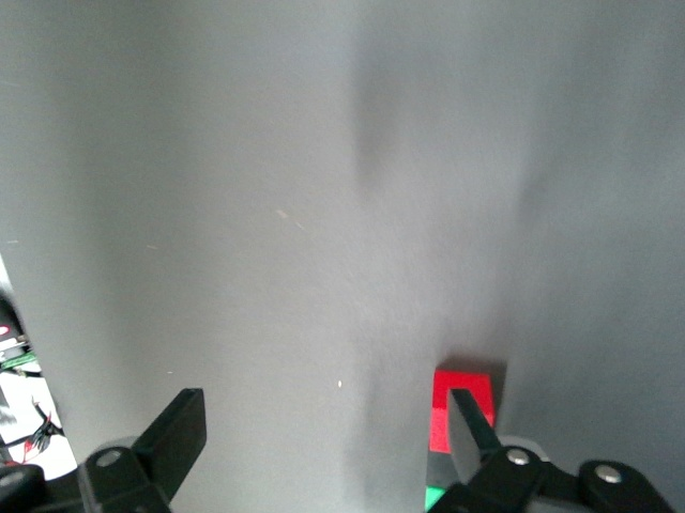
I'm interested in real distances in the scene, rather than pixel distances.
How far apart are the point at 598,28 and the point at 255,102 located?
0.169m

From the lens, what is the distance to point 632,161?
19.3 centimetres

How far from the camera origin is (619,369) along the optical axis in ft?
0.773

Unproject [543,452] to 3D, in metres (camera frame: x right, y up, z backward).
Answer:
(0.125, -0.123, -0.259)

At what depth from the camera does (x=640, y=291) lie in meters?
0.216

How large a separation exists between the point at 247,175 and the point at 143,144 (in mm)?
73

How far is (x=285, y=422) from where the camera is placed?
32.3 centimetres

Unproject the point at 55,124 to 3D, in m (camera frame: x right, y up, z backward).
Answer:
(-0.192, 0.089, -0.272)

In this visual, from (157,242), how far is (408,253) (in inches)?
6.86

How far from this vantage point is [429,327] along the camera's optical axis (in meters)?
0.257

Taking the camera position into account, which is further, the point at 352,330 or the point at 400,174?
the point at 352,330

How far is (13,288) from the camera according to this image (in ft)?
1.151

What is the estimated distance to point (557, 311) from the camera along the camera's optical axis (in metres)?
0.232

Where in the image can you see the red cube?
[441, 410]

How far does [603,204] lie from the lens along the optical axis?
20.4 cm

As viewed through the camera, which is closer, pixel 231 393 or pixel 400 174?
pixel 400 174

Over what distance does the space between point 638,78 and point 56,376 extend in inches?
19.09

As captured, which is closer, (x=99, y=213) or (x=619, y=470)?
(x=619, y=470)
